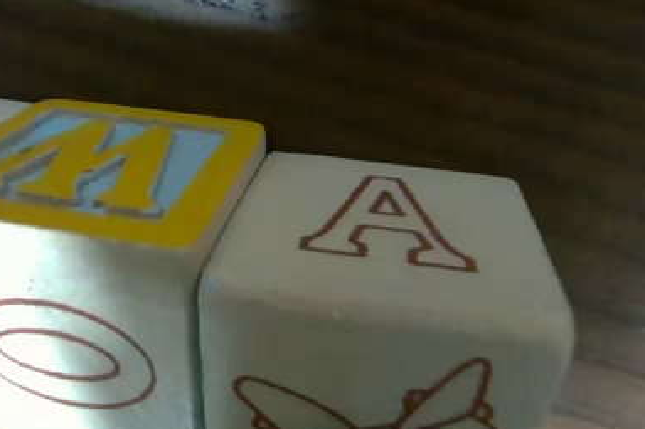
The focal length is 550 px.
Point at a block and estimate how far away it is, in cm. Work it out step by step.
Position in the image: (389, 325)
Opposite edges: (199, 314), (565, 368)
Apparent size = √((565 - 199)² + (368 - 314)²) = 370 px
Physical size ≈ 3.1 cm
Depth = focal length × physical size / apparent size = 550 × 3.1 / 370 = 4.6 cm
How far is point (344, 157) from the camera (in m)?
0.068
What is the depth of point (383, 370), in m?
0.048
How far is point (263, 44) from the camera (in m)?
0.062
